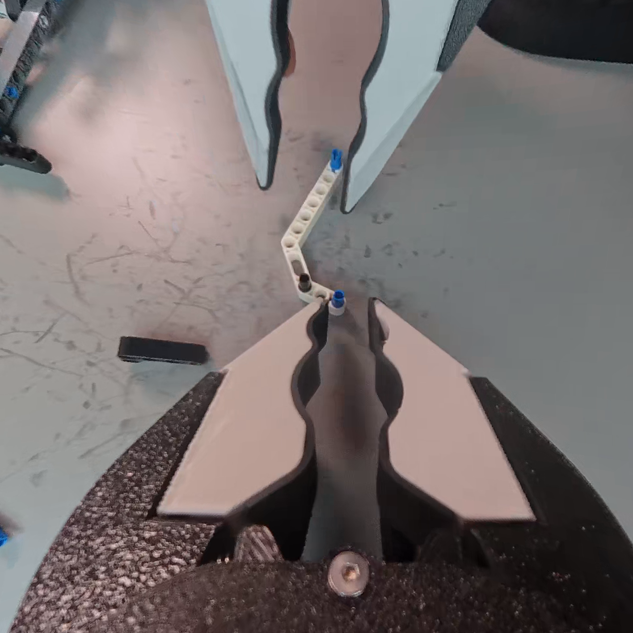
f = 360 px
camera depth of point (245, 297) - 7 in.
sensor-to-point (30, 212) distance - 7 in.
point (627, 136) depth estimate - 8 in.
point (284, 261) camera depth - 7 in.
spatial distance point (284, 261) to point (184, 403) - 4 in.
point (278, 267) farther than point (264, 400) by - 3 in.
